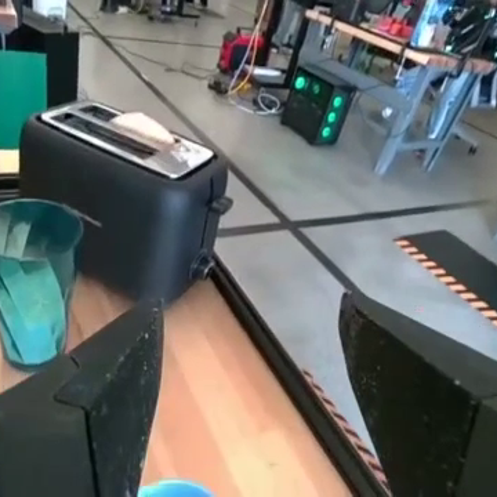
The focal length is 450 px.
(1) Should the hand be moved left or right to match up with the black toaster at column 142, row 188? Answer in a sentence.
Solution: Pretty sure it's left.
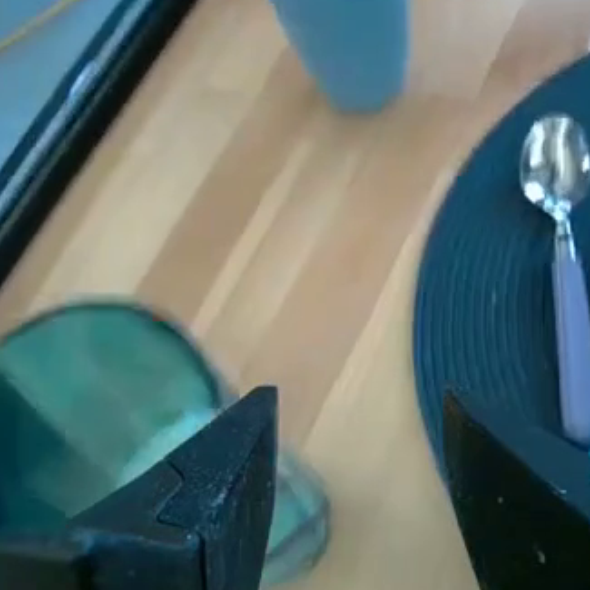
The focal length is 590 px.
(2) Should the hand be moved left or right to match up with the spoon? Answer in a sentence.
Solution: Pretty sure it's right.
